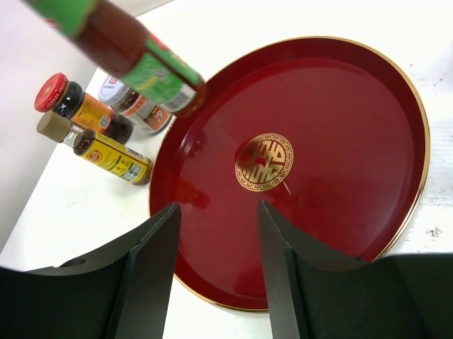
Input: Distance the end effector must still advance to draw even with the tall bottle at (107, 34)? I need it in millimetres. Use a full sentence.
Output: The forward offset of the tall bottle at (107, 34) from the gripper's fingertips along the gripper's axis is 130 millimetres.
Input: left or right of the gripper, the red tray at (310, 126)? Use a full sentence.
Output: The red tray at (310, 126) is positioned to the gripper's right.
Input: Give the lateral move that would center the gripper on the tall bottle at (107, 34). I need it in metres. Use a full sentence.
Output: Laterally, the tall bottle at (107, 34) lies away from the gripper tips by 0.084 metres to the left.
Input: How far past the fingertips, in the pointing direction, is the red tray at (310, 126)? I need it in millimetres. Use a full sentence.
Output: The approach-axis offset between the TCP and the red tray at (310, 126) is 144 millimetres.
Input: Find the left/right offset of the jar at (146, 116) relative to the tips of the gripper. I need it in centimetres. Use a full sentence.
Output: The lateral offset of the jar at (146, 116) from the gripper fingertips is 11.3 centimetres to the left.
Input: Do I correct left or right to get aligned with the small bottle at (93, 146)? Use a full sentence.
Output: To center on the small bottle at (93, 146), the arm must translate left.
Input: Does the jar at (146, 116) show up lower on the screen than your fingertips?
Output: No.
